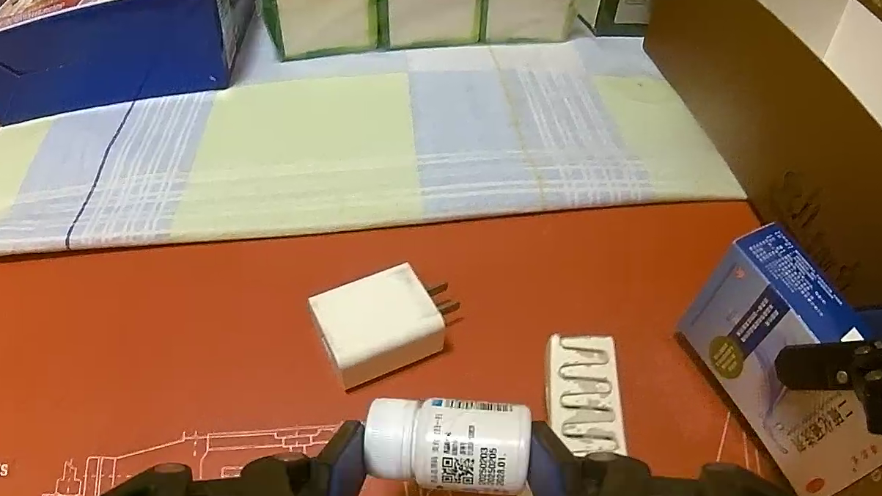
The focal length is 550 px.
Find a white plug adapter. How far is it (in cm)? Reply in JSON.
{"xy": [380, 321], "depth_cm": 23.9}
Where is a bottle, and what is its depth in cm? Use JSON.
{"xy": [442, 444], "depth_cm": 14.1}
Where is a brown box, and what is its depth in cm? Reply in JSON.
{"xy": [800, 80], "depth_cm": 26.1}
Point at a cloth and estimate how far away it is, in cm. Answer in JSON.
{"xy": [413, 136], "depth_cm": 34.7}
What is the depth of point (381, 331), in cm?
23.6
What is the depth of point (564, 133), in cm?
36.1
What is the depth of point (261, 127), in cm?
34.6
